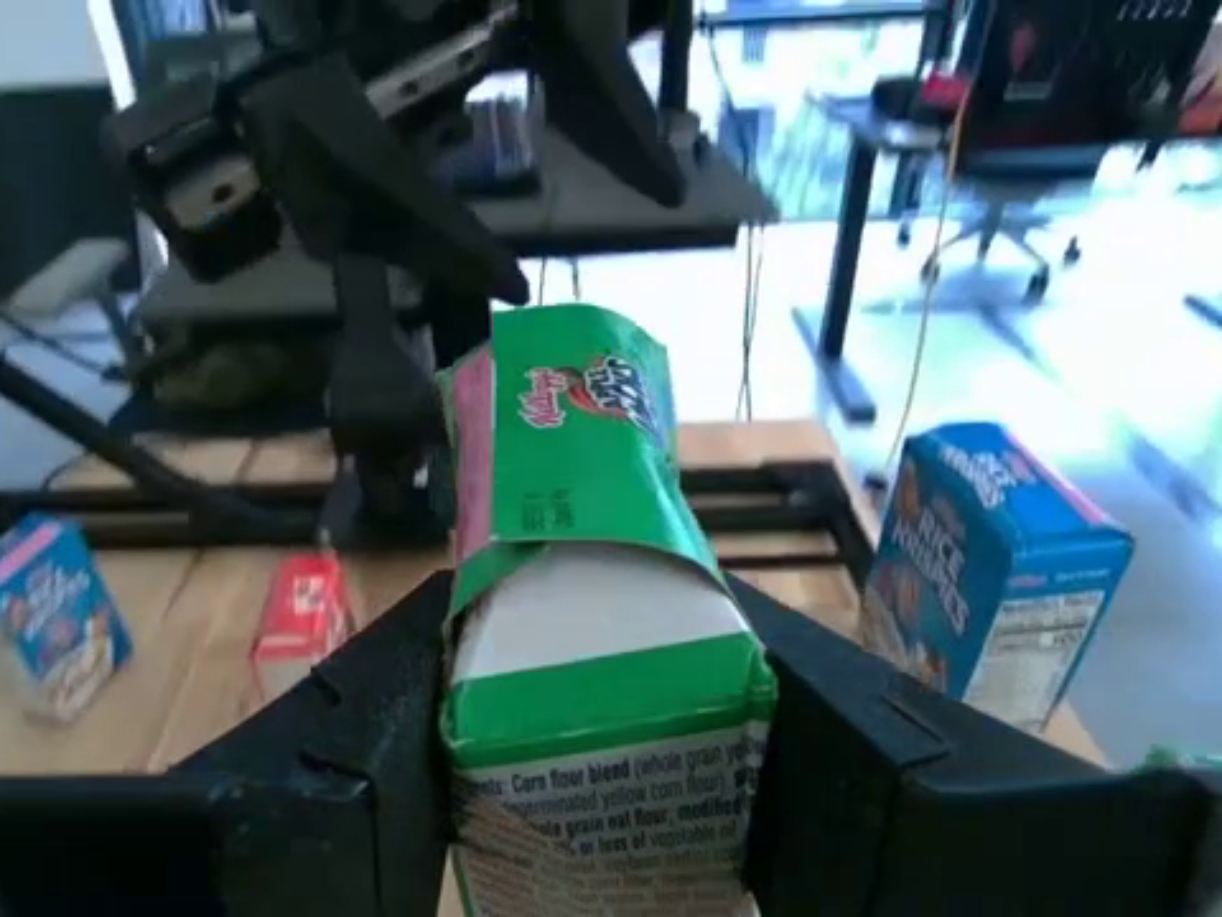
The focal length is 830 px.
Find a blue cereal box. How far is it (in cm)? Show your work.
Location: (999, 561)
Opposite edges: (887, 517), (1096, 621)
Span in pixels = √((1096 - 887)² + (621 - 517)²) = 233 px
Actual span ≈ 8.3 cm
Distance = focal length × actual span / span in pixels = 830 × 8.3 / 233 = 29.6 cm
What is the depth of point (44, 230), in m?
3.447
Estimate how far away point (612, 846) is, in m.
0.081
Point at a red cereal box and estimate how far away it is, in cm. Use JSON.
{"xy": [304, 627], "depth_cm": 45.3}
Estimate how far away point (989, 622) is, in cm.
27.8
